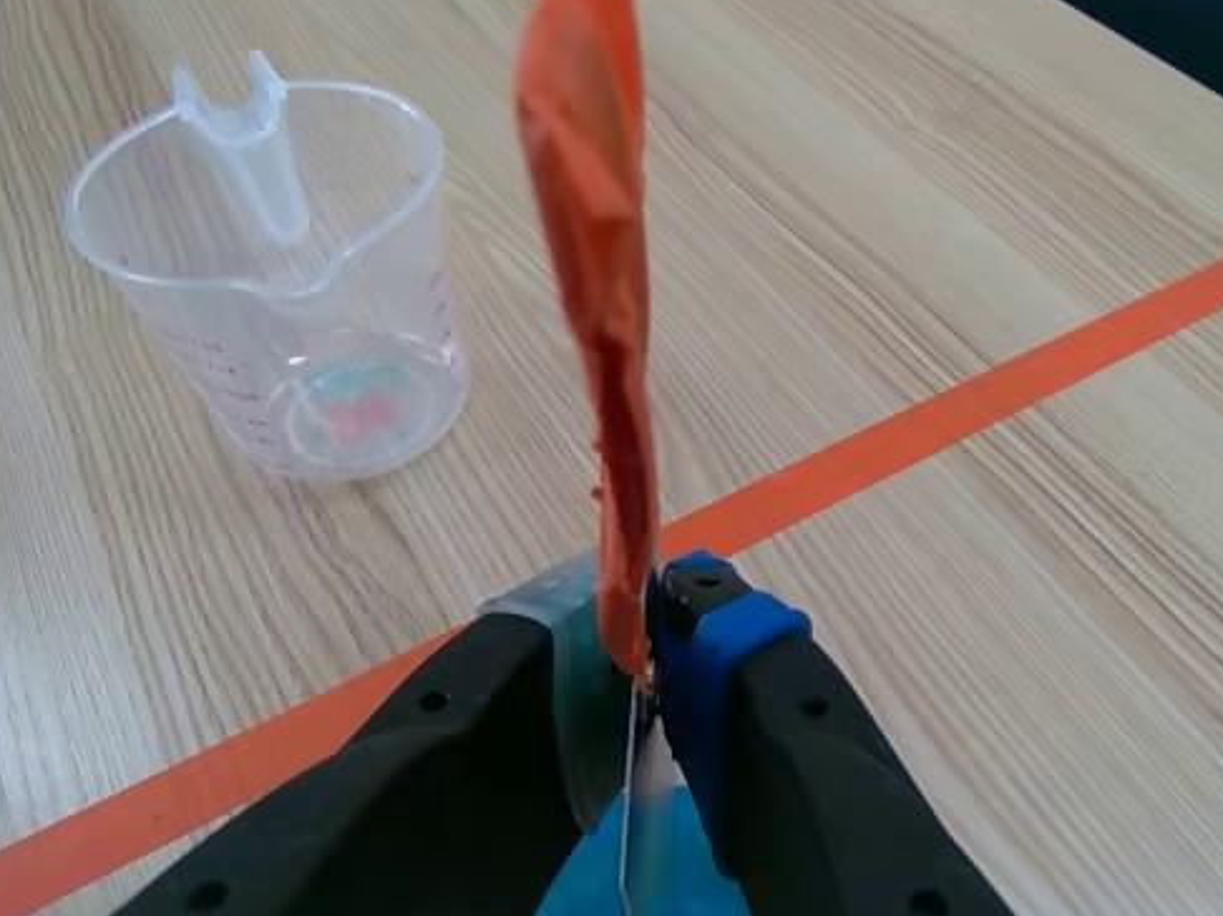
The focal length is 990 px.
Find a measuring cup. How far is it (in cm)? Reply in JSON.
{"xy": [265, 232], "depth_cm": 31.1}
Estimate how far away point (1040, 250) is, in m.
0.37
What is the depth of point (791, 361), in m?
0.34
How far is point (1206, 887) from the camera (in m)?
0.24
